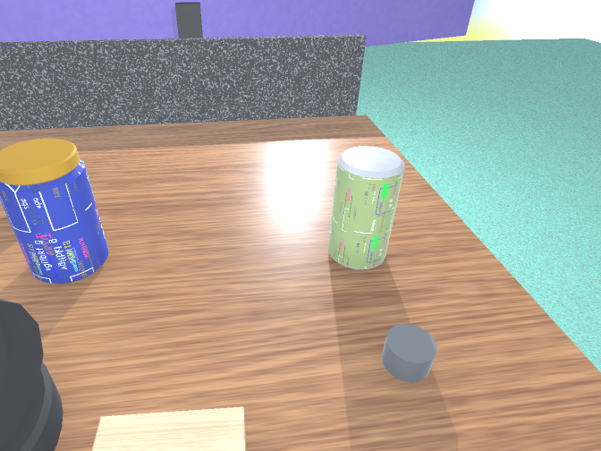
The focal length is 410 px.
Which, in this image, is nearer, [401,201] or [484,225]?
[401,201]

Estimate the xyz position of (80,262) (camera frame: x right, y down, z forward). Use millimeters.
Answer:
(-228, 38, 410)

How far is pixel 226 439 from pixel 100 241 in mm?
270

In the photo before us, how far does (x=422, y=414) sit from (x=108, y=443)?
0.228 metres

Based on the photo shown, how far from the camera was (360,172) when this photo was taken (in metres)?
0.397

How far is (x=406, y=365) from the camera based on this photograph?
0.341m

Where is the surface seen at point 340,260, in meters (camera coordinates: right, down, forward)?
(0.043, 0.039, 0.462)

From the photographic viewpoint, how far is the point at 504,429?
0.324m

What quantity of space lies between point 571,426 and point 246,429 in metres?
0.247

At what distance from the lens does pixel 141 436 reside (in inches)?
10.00

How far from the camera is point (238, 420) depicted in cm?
26.8

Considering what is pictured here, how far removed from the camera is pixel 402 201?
58.9 cm

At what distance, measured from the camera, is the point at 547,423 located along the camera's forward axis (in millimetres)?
330

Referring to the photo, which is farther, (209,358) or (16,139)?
(16,139)

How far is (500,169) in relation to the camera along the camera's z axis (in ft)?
7.435

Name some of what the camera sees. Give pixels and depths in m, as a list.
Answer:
- cylinder (409, 353): 0.344 m
- jar (50, 208): 0.366 m
- can (364, 206): 0.413 m

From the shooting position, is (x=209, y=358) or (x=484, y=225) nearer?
(x=209, y=358)

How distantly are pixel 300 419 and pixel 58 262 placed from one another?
0.279m
